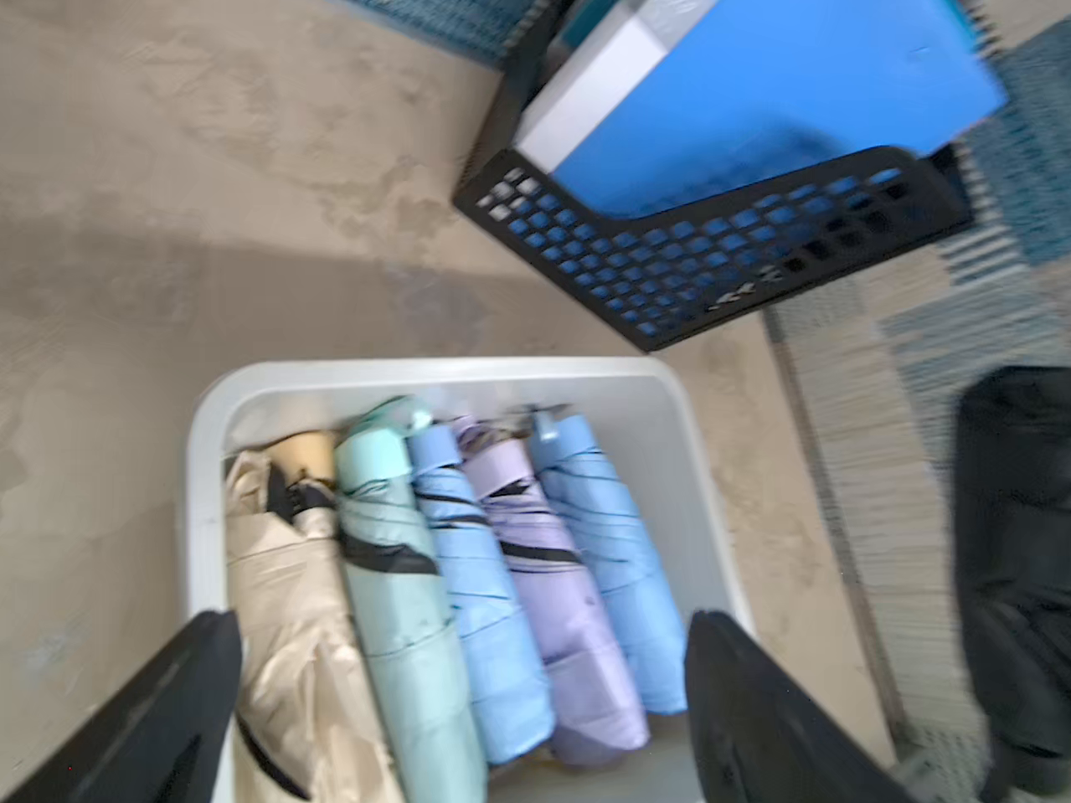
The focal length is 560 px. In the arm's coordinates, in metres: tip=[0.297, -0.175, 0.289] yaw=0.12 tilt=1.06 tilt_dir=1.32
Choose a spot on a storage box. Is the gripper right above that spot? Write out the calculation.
Storage box: at (262, 403)
Spot straight below the gripper: (191, 635)
Offset right in the image ≈ -0.011 m, after correcting for the viewing angle (in raw pixels, the point is right of the landing spot)
Offset up in the image ≈ 0.077 m
Image right, in the arm's axes = (cos(yaw), sin(yaw)) = (cos(0.12), sin(0.12)) = (0.993, 0.120)
Image up, in the arm's axes = (-sin(yaw), cos(yaw)) = (-0.120, 0.993)
Move = offset right · image right + offset up · image up = -0.011 · (0.993, 0.120) + 0.077 · (-0.120, 0.993) = (-0.020, 0.075) m
Goal = tip + move = (0.297, -0.175) + (-0.020, 0.075) = (0.277, -0.100) m
Distance to move = √((-0.020)² + 0.075²) = 0.078 m
Lined up (within 0.02 m)? 0.078 ≥ 0.02, so no
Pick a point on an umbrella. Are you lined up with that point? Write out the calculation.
Umbrella: at (603, 727)
Spot straight below the gripper: (191, 635)
Offset right in the image ≈ 0.188 m
Offset up in the image ≈ -0.040 m
Image right, in the arm's axes = (cos(yaw), sin(yaw)) = (cos(0.12), sin(0.12)) = (0.993, 0.120)
Image up, in the arm's axes = (-sin(yaw), cos(yaw)) = (-0.120, 0.993)
Move = offset right · image right + offset up · image up = 0.188 · (0.993, 0.120) + (-0.040) · (-0.120, 0.993) = (0.191, -0.017) m
Goal = tip + move = (0.297, -0.175) + (0.191, -0.017) = (0.488, -0.192) m
Distance to move = √(0.191² + (-0.017)²) = 0.192 m
Lined up (within 0.02 m)? 0.192 ≥ 0.02, so no
